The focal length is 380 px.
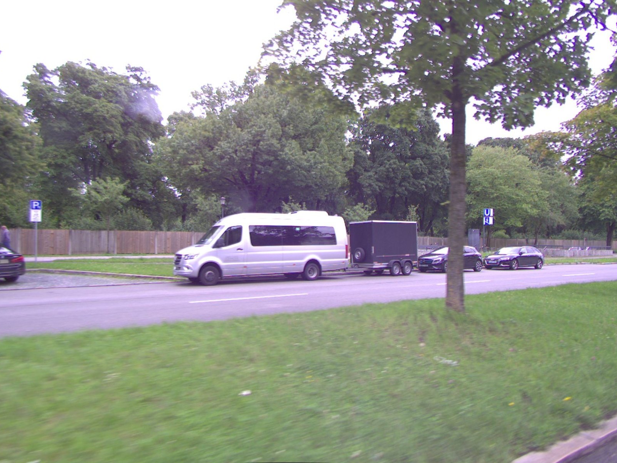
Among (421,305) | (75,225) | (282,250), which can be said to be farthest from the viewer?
(75,225)

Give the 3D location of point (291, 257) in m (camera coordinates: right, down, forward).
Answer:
(-0.70, 1.00, 15.11)

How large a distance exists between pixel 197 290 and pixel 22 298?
420 centimetres

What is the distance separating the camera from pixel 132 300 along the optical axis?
28.8ft

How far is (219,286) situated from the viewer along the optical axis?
11.6m

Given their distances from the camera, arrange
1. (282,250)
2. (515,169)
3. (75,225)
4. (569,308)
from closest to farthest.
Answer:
1. (569,308)
2. (282,250)
3. (75,225)
4. (515,169)

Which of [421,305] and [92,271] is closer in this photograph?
[421,305]

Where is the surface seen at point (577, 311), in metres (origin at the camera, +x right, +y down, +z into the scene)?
(4.63, 1.32, 6.79)

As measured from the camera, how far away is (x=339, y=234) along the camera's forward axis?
653 inches

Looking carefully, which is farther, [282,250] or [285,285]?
[282,250]

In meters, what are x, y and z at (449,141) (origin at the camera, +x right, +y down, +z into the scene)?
(2.09, -1.28, 5.76)

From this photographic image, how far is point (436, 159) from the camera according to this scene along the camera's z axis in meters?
48.0

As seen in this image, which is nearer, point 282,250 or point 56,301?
point 56,301

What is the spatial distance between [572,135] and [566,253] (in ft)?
93.4

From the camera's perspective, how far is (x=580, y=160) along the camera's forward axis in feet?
34.8

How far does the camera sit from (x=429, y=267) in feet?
72.0

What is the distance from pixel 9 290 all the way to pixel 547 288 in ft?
48.2

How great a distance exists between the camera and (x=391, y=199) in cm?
5178

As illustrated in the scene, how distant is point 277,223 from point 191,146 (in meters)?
7.12

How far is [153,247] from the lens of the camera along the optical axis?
30730 mm

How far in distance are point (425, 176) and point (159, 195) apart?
102 feet

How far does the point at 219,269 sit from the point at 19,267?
7.02 metres

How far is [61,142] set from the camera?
30.6 metres
